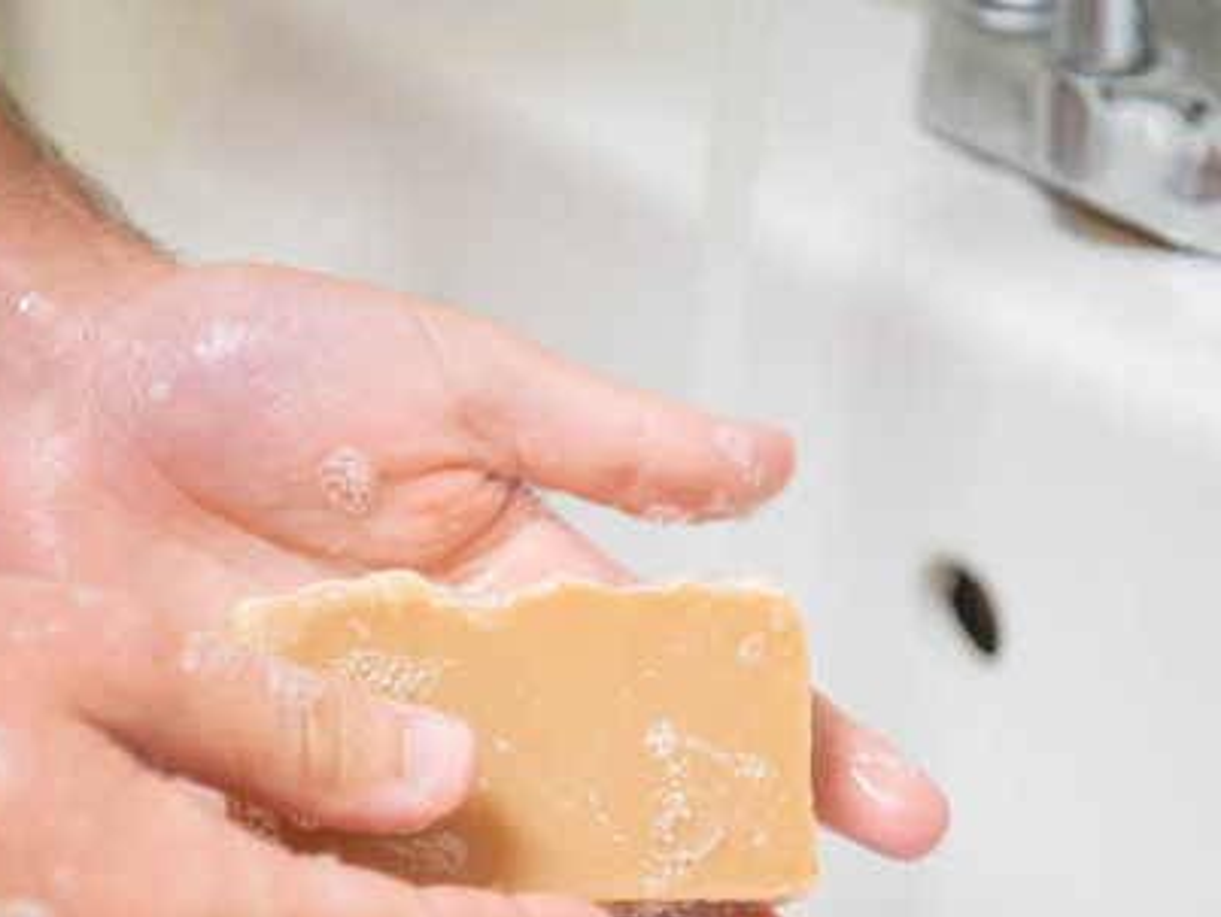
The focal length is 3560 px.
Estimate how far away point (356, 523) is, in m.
0.599
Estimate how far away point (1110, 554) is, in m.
0.637
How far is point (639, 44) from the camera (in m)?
0.737
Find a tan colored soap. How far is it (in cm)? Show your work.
Pixel: (584, 730)
Edges: (238, 639), (809, 790)
Span in pixels = √((809 − 238)² + (790 − 639)²) = 591 px
Actual span ≈ 8.9 cm
Depth = focal length × actual span / span in pixels = 3560 × 8.9 / 591 = 53.6 cm
